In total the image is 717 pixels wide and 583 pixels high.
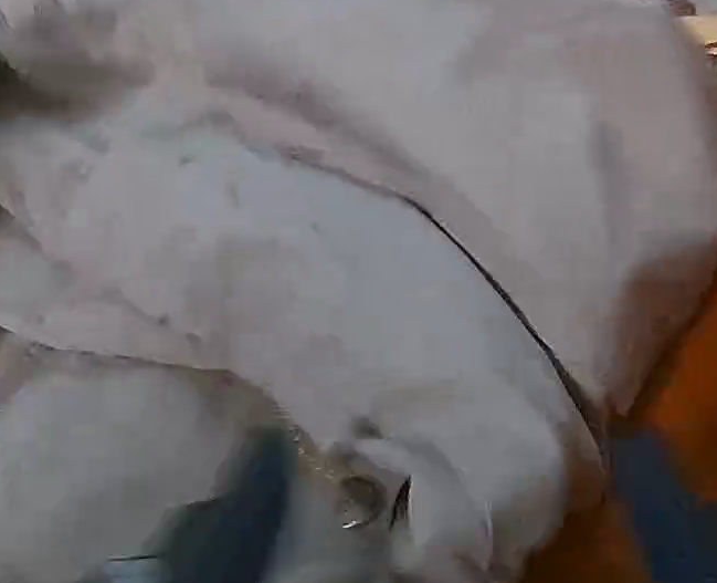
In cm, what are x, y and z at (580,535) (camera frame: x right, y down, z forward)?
(5.3, 6.1, 15.5)

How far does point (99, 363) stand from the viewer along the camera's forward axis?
9.06 inches

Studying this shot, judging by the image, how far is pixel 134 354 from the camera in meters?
0.23

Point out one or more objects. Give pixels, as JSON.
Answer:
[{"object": "metal snap", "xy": [361, 497]}]

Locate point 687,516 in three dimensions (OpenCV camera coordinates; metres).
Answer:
(0.044, 0.031, 0.081)

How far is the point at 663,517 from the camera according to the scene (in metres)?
0.09

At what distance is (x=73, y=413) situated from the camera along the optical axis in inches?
8.56

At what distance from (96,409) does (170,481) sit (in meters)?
0.04

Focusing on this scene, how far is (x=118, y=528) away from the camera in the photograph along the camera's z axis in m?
0.18

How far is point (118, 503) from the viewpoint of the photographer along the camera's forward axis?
0.611ft

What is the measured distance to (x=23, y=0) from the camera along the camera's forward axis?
0.46 metres

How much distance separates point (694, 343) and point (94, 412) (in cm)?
19.1

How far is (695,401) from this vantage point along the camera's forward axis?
17.2 cm
